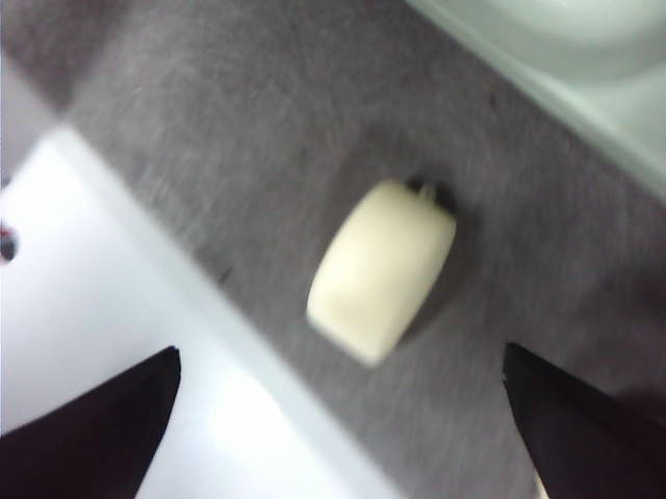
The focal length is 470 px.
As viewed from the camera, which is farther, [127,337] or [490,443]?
[127,337]

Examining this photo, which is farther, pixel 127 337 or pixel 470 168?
pixel 127 337

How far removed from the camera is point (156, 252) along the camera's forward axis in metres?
0.247

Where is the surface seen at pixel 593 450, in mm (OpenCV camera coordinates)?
(45, 37, 85)

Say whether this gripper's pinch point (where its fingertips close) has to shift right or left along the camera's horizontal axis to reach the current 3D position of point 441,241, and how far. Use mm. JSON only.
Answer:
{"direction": "right", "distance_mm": 35}

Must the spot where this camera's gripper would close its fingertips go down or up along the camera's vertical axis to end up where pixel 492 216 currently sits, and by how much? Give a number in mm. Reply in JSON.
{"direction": "up", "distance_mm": 42}

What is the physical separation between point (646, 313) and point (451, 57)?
120 millimetres

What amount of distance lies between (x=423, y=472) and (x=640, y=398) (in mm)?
88

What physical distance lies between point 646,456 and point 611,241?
0.376 feet

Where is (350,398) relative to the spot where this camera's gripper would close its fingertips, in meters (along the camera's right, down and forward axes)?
(0.003, 0.037, 0.085)

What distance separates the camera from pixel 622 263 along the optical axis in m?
0.169

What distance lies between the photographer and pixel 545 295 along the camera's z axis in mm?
178

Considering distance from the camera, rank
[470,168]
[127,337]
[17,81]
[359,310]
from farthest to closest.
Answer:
[17,81] → [127,337] → [470,168] → [359,310]

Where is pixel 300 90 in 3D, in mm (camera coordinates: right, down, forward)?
(-19, -72, 214)

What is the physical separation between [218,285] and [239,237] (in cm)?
2.7

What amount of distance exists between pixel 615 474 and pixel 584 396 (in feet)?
0.050

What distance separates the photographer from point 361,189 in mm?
204

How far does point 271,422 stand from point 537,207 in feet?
0.501

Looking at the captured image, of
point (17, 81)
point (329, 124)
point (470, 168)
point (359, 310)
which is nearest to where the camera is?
point (359, 310)

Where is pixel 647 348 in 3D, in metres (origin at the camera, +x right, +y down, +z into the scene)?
(0.108, 0.036, 0.166)

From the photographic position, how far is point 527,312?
18.1 centimetres

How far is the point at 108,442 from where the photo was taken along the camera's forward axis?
9.2 cm

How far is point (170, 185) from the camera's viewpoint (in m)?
0.242

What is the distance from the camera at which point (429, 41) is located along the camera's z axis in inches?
7.56

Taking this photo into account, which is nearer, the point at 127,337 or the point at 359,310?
the point at 359,310

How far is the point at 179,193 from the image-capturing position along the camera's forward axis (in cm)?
24.1

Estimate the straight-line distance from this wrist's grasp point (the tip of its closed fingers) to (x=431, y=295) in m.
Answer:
0.081
